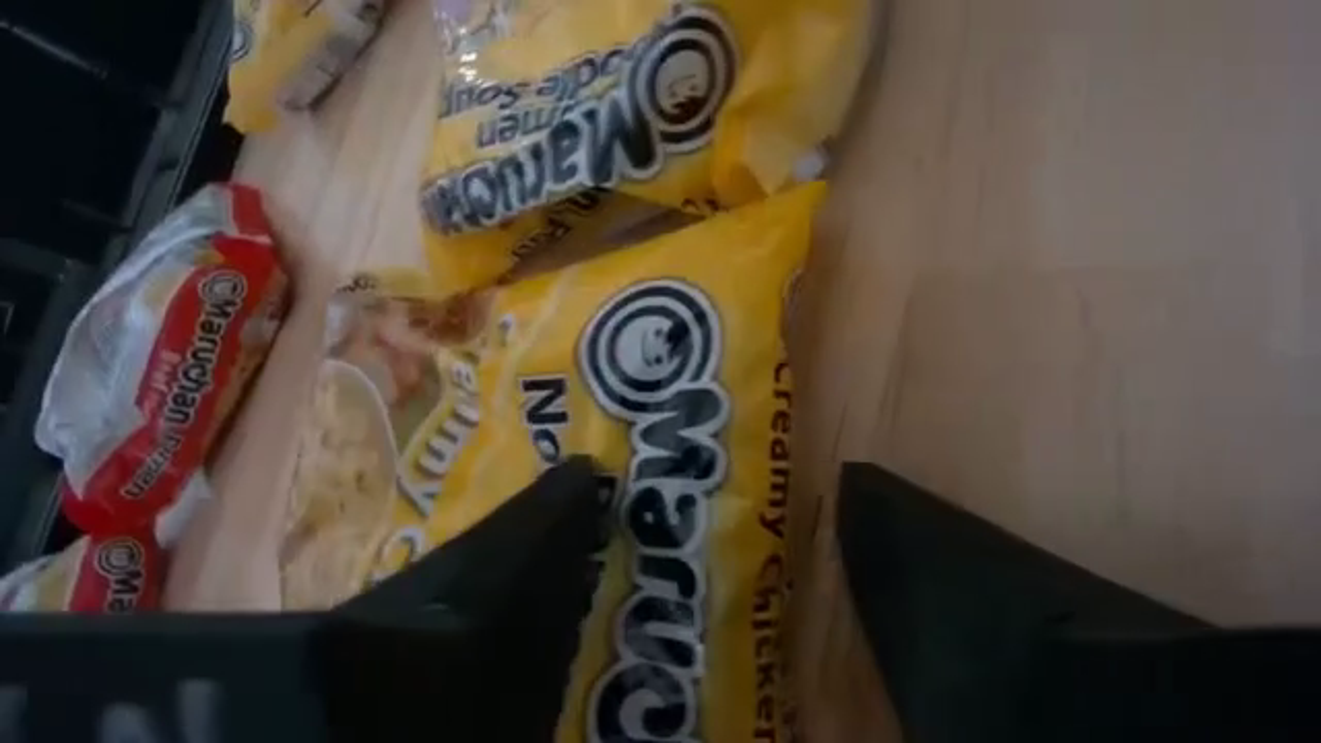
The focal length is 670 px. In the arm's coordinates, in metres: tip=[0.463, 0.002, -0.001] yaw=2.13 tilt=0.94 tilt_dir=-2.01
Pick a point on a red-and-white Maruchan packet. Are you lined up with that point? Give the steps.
Red-and-white Maruchan packet: at (172, 333)
Where the gripper would land if lowered vertically: (727, 495)
Error right in the picture: about -0.217 m
Error up in the picture: about 0.084 m
Picture right, in the arm's axes = (cos(yaw), sin(yaw)) = (cos(2.13), sin(2.13)) = (-0.531, 0.848)
Picture up, in the arm's axes = (-sin(yaw), cos(yaw)) = (-0.848, -0.531)
Move = error right * picture right + error up * picture up = -0.217 * (-0.531, 0.848) + 0.084 * (-0.848, -0.531) = (0.044, -0.229) m
New position = tip + move = (0.463, 0.002) + (0.044, -0.229) = (0.507, -0.227) m
Distance to move = sqrt(0.044^2 + (-0.229)^2) = 0.233 m
Lined up (within 0.02 m)? 0.233 >= 0.02, so no
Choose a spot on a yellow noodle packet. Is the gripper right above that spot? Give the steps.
Yellow noodle packet: at (667, 102)
Where the gripper would land if lowered vertically: (727, 495)
Error right in the picture: about 0.005 m (measured parallel to the ground, though from here the point appears left of the landing spot)
Error up in the picture: about 0.061 m
Picture right, in the arm's axes = (cos(yaw), sin(yaw)) = (cos(2.13), sin(2.13)) = (-0.531, 0.848)
Picture up, in the arm's axes = (-sin(yaw), cos(yaw)) = (-0.848, -0.531)
Move = error right * picture right + error up * picture up = 0.005 * (-0.531, 0.848) + 0.061 * (-0.848, -0.531) = (-0.054, -0.028) m
New position = tip + move = (0.463, 0.002) + (-0.054, -0.028) = (0.409, -0.026) m
Distance to move = sqrt((-0.054)^2 + (-0.028)^2) = 0.061 m
Lined up (within 0.02 m)? 0.061 >= 0.02, so no
